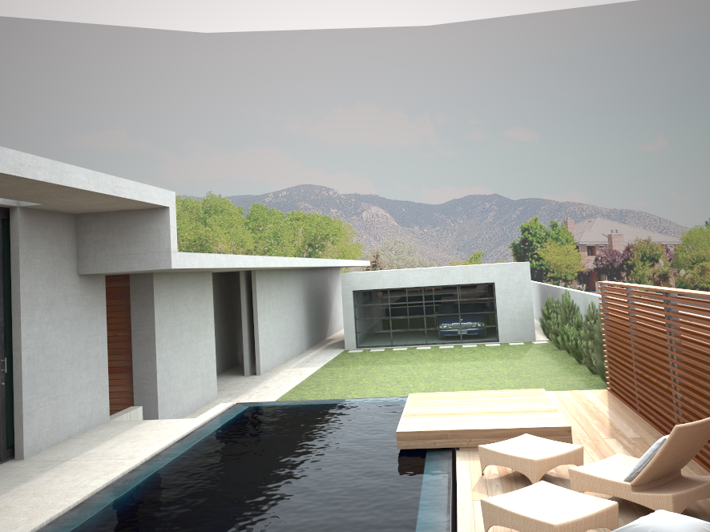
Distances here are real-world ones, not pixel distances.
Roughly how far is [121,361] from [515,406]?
7866 millimetres

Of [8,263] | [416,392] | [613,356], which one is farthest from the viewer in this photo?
[416,392]

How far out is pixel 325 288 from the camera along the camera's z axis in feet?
103

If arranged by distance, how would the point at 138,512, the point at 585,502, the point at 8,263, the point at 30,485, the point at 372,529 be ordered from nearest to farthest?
1. the point at 585,502
2. the point at 372,529
3. the point at 138,512
4. the point at 30,485
5. the point at 8,263

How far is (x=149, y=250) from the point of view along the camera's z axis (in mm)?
10562

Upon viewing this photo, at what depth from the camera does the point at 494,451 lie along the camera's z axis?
722 cm

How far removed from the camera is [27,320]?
944cm

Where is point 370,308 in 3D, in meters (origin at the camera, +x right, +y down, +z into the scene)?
(0.57, 1.56, 26.12)

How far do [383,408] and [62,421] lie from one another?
4.69 meters

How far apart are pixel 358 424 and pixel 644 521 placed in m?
5.84

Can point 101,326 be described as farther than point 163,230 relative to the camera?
Yes

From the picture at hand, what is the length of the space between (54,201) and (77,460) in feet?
10.7

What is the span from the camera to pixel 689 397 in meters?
7.52

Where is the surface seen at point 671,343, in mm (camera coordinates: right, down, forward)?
(3512, 854, 7960)

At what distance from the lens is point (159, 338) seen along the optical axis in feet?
44.7

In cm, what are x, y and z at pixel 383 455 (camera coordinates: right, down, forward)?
(33, 220, 845)

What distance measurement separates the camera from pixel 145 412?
44.1ft

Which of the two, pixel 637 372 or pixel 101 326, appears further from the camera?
pixel 101 326

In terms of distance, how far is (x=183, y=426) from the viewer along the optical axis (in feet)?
35.3

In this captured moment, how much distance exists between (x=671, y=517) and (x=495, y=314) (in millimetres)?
20999

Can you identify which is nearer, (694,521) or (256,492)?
(694,521)

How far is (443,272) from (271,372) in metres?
7.95

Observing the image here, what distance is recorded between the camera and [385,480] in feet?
24.5
